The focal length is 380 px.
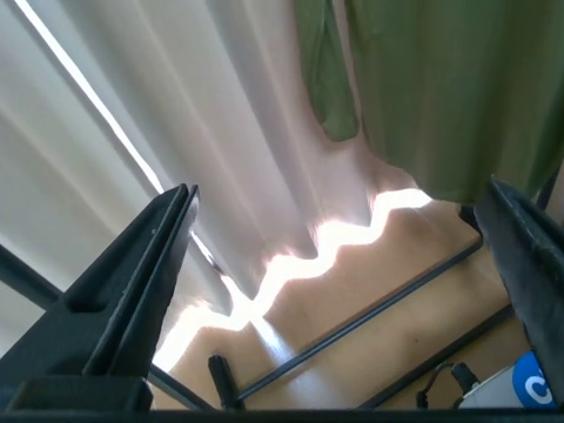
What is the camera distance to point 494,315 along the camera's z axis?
79.0 cm

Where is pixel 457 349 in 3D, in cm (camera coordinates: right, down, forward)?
(36.9, 29.1, 77.6)

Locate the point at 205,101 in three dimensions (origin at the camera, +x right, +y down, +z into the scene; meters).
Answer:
(-0.124, -0.178, 0.628)

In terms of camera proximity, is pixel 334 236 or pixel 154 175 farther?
pixel 334 236

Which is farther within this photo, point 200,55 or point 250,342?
point 250,342

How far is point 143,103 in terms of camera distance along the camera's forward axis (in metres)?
0.575

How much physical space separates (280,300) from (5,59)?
28.28 inches

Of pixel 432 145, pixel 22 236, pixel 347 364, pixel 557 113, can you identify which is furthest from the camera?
pixel 347 364

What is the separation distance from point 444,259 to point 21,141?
87.4cm

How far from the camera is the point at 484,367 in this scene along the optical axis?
740 mm

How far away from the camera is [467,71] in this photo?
0.381 meters

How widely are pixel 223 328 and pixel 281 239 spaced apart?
0.270 metres

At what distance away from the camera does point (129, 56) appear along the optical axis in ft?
1.757

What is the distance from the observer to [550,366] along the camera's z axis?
0.104 m

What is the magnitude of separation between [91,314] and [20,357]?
16 mm

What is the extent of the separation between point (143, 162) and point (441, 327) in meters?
0.690

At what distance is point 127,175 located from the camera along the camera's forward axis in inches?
24.49

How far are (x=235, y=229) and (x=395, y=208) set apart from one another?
1.499 ft

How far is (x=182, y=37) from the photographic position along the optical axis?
0.546 m

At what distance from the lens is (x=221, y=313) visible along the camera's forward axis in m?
0.967

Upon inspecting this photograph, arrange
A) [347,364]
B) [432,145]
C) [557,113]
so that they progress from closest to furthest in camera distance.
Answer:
[557,113] < [432,145] < [347,364]

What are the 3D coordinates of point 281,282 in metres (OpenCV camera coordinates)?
(-0.001, 0.185, 0.996)

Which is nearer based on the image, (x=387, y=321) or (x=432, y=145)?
(x=432, y=145)
